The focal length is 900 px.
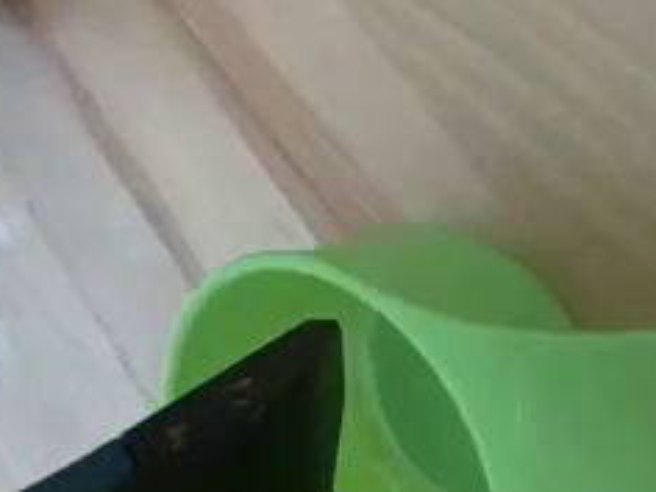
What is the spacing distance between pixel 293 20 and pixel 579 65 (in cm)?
7.6

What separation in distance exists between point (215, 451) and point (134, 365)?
0.221 metres

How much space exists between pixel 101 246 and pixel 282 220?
0.266 ft

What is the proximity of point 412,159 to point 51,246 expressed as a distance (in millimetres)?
155

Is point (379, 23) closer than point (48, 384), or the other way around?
point (379, 23)

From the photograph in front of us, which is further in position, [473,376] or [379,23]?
[379,23]

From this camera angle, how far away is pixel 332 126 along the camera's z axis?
0.210 m

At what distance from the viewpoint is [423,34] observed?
186 millimetres

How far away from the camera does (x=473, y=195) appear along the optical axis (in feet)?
0.607

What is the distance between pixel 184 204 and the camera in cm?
25.5

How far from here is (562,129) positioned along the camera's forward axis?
0.167 m

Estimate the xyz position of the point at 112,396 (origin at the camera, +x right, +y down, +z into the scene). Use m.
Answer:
(-0.065, 0.046, 0.301)

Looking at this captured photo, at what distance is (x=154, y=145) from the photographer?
0.258 metres

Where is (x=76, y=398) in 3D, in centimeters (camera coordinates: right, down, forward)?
(-8.0, 4.9, 31.7)

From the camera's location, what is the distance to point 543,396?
0.128 m

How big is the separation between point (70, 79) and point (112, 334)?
3.07 inches

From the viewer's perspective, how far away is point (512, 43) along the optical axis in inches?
6.72

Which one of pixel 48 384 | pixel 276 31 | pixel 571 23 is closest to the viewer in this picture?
pixel 571 23

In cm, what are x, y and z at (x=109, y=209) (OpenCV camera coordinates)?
(-6.2, -1.1, 28.0)

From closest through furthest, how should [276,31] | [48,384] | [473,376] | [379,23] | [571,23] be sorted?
[473,376]
[571,23]
[379,23]
[276,31]
[48,384]

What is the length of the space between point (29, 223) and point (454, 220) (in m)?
0.174

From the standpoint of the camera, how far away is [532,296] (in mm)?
172
